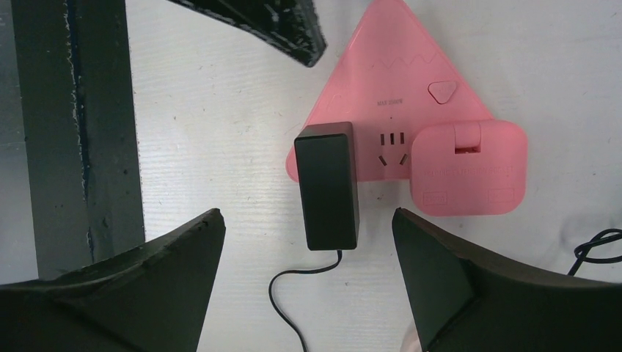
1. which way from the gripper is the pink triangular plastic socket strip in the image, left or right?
right
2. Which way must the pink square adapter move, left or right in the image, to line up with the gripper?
left
